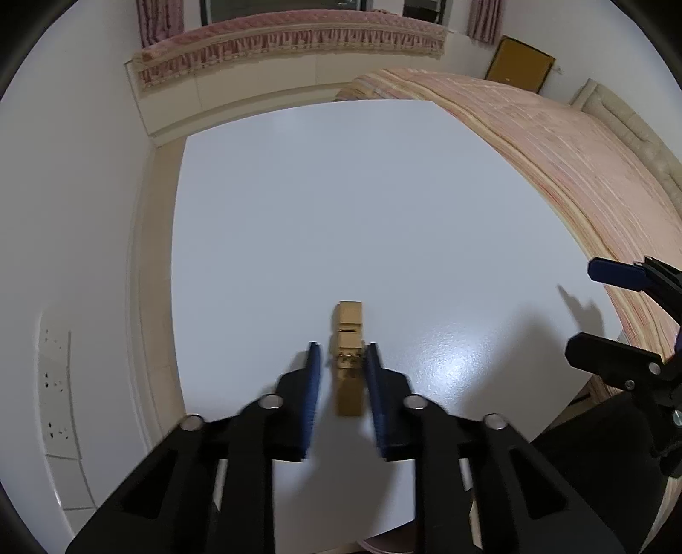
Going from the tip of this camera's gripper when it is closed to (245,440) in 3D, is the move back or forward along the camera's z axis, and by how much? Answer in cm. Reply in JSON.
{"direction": "back", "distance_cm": 7.2}

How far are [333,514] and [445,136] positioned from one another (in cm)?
34.3

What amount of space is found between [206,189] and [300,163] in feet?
0.27

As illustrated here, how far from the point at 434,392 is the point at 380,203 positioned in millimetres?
131

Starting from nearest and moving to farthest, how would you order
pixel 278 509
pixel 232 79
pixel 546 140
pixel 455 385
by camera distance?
pixel 278 509 < pixel 455 385 < pixel 546 140 < pixel 232 79

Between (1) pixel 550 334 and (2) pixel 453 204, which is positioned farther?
(2) pixel 453 204

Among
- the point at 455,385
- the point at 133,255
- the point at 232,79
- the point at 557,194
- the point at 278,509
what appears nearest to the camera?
the point at 278,509

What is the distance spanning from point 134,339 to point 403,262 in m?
0.75

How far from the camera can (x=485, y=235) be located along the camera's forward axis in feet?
0.57

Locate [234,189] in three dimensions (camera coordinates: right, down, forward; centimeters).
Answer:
(-8.8, -7.8, 18.5)

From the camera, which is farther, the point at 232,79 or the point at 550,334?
the point at 232,79

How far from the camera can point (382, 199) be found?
18.5cm

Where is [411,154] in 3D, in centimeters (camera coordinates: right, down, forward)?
(6.3, -12.7, 22.0)

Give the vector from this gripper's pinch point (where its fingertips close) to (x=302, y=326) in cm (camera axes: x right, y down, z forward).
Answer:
(-2.2, -1.5, 0.5)

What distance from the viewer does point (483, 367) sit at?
128mm

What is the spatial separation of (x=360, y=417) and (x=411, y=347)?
45 mm

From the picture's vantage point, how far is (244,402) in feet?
0.37

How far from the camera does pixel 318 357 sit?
0.11 m

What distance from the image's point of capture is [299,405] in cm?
8.0

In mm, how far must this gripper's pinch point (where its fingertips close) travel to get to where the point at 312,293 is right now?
39

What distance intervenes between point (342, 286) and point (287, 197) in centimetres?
8.5

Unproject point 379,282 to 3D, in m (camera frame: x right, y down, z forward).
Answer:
(0.020, -0.004, 0.150)

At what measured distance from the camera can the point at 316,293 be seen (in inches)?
5.70

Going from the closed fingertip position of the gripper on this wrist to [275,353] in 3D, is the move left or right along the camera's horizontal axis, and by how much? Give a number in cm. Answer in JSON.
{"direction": "left", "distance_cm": 3.5}

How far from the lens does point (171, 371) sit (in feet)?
1.85

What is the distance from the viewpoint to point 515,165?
406 millimetres

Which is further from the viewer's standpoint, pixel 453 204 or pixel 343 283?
pixel 453 204
